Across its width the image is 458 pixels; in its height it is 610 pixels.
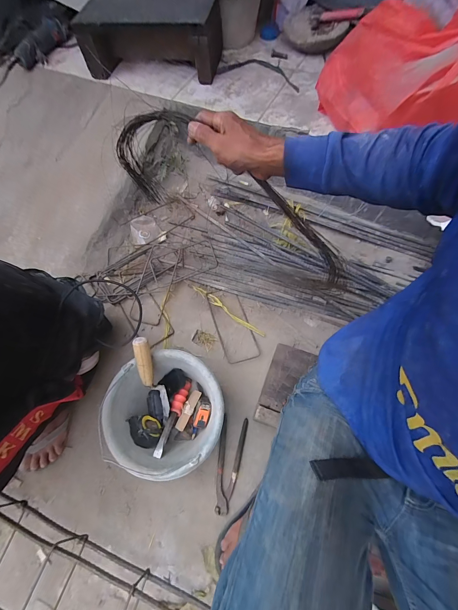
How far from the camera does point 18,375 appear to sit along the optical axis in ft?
1.498

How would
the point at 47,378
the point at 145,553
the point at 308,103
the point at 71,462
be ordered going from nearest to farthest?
1. the point at 47,378
2. the point at 145,553
3. the point at 71,462
4. the point at 308,103

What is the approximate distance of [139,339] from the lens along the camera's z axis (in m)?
0.575

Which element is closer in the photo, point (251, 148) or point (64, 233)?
point (251, 148)

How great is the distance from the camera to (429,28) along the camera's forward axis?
652 millimetres

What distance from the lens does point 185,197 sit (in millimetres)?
995

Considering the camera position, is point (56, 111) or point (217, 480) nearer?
point (217, 480)

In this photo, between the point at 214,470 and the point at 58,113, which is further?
the point at 58,113

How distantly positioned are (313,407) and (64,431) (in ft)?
2.104

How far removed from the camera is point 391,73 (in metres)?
0.677

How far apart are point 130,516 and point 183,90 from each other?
1.197 m

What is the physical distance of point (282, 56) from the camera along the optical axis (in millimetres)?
950

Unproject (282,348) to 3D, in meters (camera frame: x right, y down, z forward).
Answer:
(0.129, 0.106, 0.661)

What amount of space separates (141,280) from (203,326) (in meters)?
0.248

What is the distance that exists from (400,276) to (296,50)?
2.553 ft

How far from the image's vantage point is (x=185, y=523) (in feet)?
2.035

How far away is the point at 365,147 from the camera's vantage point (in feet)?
1.239

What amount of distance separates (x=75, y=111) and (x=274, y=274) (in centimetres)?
82.2

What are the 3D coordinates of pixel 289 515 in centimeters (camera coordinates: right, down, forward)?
(6.3, 21.9, 27.5)

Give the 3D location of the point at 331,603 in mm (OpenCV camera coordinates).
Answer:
(87, 251, 217)

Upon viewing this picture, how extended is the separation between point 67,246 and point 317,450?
34.46 inches

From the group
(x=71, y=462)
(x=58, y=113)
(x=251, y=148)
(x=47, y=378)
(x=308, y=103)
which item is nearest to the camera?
(x=251, y=148)

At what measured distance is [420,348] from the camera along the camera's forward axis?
24.0cm
